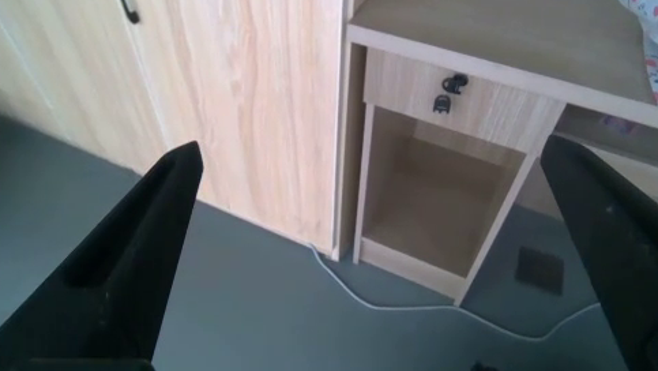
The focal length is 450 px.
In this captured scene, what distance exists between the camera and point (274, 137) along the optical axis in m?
0.85

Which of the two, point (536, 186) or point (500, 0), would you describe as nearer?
point (500, 0)

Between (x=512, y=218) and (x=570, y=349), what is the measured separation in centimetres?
34.2

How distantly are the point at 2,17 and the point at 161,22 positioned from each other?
454 mm

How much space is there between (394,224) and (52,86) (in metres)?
0.87

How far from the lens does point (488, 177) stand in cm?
113.7

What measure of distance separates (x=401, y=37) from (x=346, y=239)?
0.56 metres

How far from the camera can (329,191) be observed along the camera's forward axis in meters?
0.91

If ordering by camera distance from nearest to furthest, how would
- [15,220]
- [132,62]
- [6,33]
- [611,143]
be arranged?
1. [611,143]
2. [132,62]
3. [6,33]
4. [15,220]

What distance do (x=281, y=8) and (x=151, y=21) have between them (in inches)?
10.45

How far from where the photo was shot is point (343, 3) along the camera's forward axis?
1.985 ft

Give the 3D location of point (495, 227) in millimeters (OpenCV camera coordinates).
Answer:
(307, 76, 827)

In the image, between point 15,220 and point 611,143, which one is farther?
point 15,220

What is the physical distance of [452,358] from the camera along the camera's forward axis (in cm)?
100.2

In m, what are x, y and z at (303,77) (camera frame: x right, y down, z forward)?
(-0.039, -0.176, 0.722)

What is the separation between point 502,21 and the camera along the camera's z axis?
0.64 metres

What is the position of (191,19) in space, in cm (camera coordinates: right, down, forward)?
(-22.4, -27.2, 72.8)

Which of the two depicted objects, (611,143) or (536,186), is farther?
(536,186)

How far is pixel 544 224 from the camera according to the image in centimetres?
120.1

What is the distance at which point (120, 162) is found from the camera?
1184 mm

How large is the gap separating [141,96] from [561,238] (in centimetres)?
108.0

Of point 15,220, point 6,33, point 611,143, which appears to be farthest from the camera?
point 15,220

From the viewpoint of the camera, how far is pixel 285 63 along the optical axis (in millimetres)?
715
